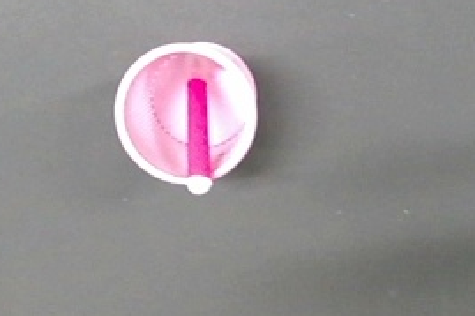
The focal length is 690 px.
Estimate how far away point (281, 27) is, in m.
0.512
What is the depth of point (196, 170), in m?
0.435
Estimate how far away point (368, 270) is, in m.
0.565
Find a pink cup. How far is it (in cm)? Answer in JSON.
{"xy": [188, 96], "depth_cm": 47.8}
